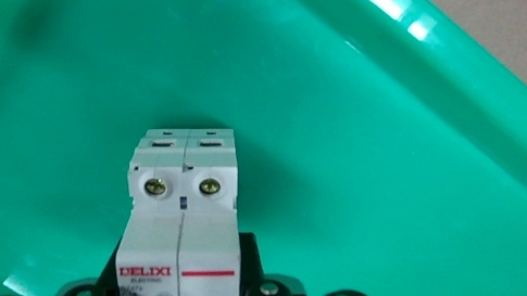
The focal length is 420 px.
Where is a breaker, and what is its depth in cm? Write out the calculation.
Position in the image: (179, 253)
Edges: (120, 245), (239, 245)
Apparent span = 239 - 120 = 119 px
Actual span: about 3.4 cm
Depth = focal length * actual span / apparent span = 420 * 3.4 / 119 = 12.0 cm
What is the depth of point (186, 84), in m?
0.17
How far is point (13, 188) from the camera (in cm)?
19.1
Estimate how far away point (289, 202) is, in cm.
18.3
